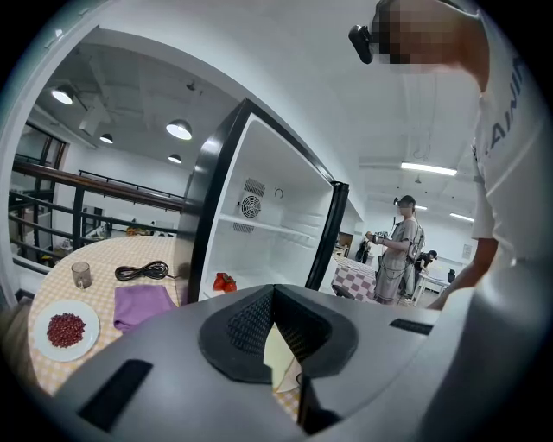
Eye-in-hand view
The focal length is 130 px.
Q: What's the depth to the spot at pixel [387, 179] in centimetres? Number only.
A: 341.4
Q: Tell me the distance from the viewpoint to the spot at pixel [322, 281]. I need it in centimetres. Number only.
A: 47.4
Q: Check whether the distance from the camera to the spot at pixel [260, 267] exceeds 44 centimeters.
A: Yes
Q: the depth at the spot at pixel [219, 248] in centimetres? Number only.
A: 42.9
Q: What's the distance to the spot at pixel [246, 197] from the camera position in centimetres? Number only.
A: 45.1
